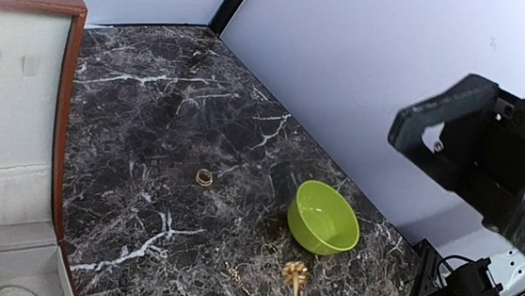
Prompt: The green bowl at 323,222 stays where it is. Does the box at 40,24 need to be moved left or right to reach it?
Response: right

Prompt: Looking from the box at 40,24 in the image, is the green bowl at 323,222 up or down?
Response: down

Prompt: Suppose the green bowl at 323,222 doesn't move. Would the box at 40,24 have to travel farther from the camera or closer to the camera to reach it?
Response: farther

